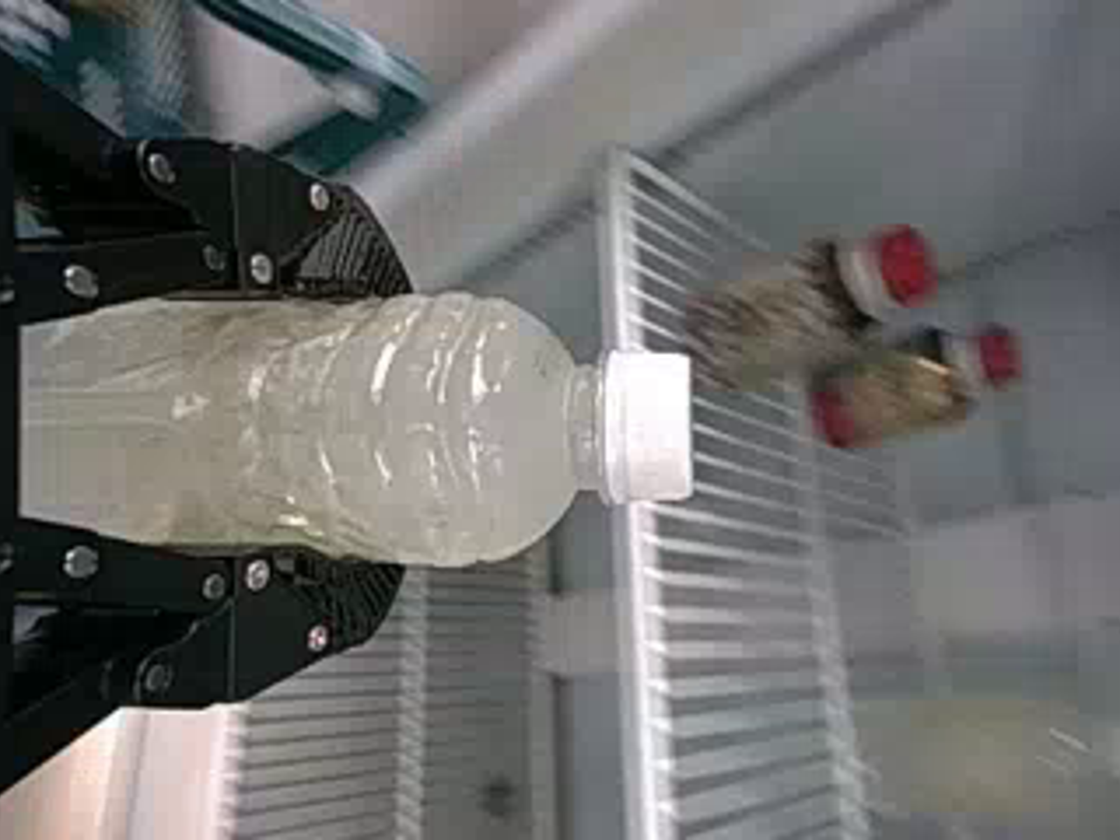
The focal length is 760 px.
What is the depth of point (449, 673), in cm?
78.6
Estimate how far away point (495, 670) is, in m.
0.826
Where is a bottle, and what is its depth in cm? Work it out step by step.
Location: (379, 428)
Edges: (358, 302), (358, 554)
Apparent size = 554 − 302 = 252 px
Physical size ≈ 4.9 cm
Distance from the camera = focal length × physical size / apparent size = 760 × 4.9 / 252 = 14.8 cm
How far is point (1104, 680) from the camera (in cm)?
52.3
